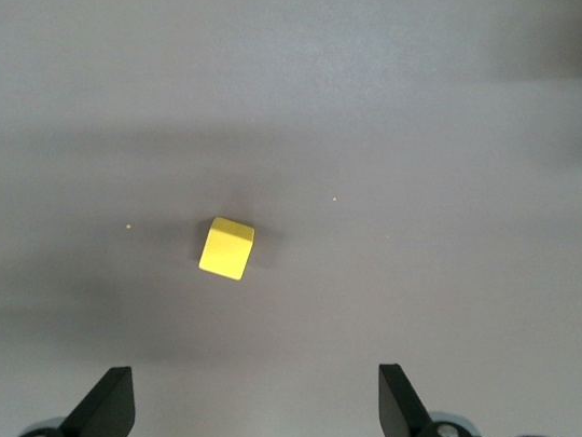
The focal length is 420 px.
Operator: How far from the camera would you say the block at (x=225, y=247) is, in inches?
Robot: The camera is 17.9 in from the block at (x=225, y=247).
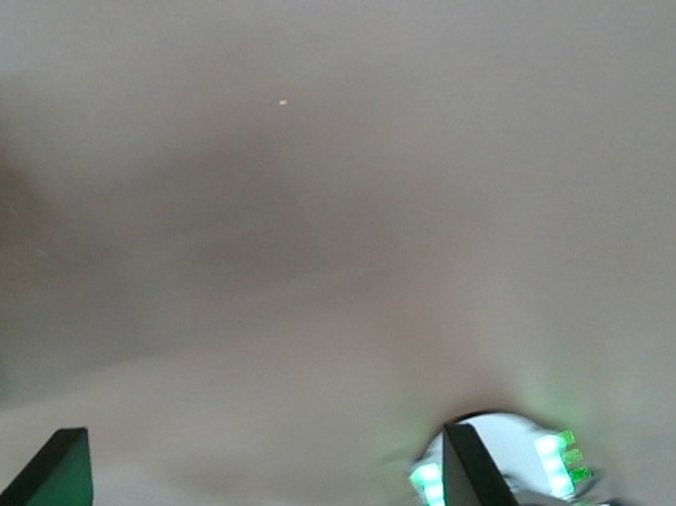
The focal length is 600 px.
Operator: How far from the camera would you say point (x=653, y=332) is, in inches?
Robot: The camera is 28.6 in from point (x=653, y=332).
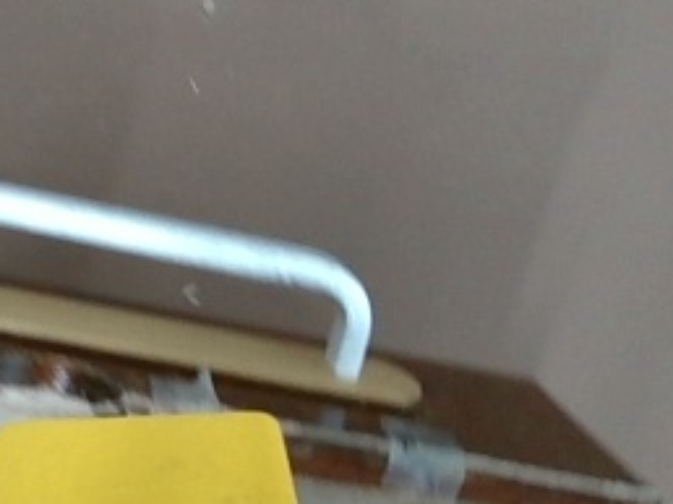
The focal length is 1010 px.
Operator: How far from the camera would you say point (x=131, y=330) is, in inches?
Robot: The camera is 10.5 in from point (x=131, y=330).
